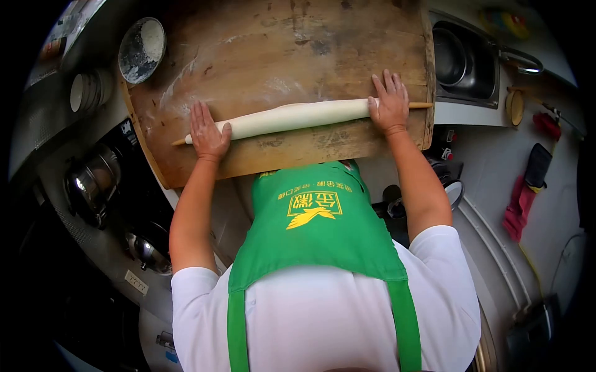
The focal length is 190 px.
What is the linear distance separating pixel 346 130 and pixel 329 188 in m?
0.225

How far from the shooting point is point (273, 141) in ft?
1.720

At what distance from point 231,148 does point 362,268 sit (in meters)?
0.473

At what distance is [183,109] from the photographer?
450 mm

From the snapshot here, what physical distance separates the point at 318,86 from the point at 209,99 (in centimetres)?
29.3

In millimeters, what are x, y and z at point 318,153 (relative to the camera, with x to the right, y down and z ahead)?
(51, -90, 545)

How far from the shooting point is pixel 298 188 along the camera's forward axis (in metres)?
0.392

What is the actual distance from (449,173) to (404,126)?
1.005 m

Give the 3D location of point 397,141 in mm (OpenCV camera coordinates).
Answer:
(234, -105, 414)

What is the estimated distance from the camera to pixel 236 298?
200mm

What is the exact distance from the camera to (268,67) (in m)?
0.404

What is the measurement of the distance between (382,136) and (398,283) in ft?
1.423

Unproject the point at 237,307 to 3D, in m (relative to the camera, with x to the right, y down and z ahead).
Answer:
(-0.077, 0.150, 0.189)

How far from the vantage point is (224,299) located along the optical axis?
20.4 cm

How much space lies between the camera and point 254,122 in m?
0.448

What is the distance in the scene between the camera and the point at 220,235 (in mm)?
1036

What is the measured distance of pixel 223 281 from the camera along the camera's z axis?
9.33 inches
